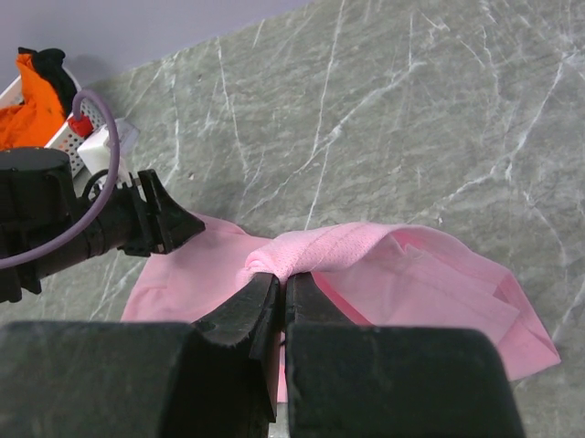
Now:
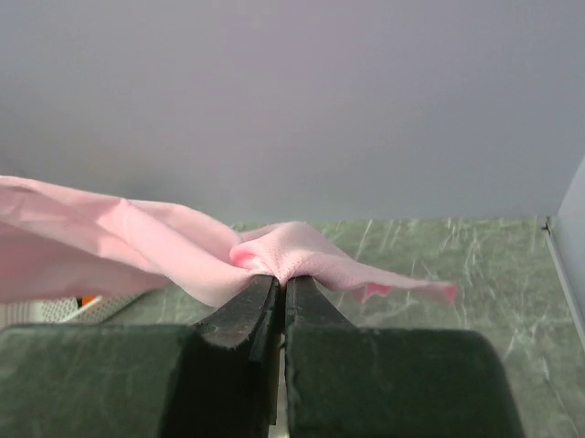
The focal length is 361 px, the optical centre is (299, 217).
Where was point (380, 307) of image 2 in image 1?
[376, 82]
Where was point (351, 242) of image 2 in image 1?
[325, 22]
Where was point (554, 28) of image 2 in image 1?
out of view
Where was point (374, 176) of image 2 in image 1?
out of view
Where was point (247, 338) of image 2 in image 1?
on the gripper
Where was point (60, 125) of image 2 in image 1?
out of view
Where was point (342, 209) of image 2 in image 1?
out of view
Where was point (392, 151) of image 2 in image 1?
out of view
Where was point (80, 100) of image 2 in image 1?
out of view
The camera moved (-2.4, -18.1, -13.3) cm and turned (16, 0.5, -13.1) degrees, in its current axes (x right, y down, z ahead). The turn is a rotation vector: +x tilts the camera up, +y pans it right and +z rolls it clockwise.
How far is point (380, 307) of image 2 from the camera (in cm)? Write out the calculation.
Same point in image 1: (376, 82)
Lens distortion: small
With the camera's turn undone = (376, 82) rotated by (-16, -0.5, 13.1) degrees = (385, 207)
Disparity in y = 207 - 307 = -100 px
Pixels from centre = 207 - 217 = -10 px
Depth = (focal length * move down - pixels from centre * move ahead) / disparity = (361 * (-18.1) - (-10) * (-13.3)) / (-100) = (-6534.1 - 133) / (-100) = -6667.1 / (-100) = 66.7 cm
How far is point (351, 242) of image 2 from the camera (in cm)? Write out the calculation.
Same point in image 1: (325, 22)
Lens distortion: small
With the camera's turn undone = (325, 22) rotated by (-16, -0.5, 13.1) degrees = (348, 146)
Disparity in y = 146 - 242 = -96 px
Pixels from centre = 146 - 217 = -71 px
Depth = (focal length * move down - pixels from centre * move ahead) / disparity = (361 * (-18.1) - (-71) * (-13.3)) / (-96) = (-6534.1 - 944.3) / (-96) = -7478.4 / (-96) = 77.9 cm
